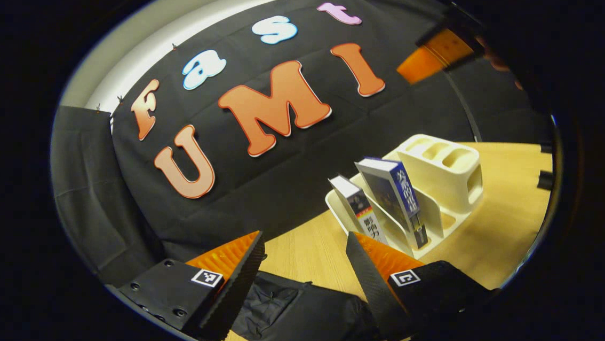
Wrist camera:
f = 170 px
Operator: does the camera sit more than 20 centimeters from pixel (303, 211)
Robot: Yes.
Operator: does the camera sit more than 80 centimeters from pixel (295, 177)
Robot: No.
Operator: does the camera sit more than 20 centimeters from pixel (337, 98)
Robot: Yes.
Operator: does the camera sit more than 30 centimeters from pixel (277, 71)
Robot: Yes.
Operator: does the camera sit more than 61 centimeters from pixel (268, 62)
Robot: No.
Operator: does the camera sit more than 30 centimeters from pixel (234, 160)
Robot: Yes.
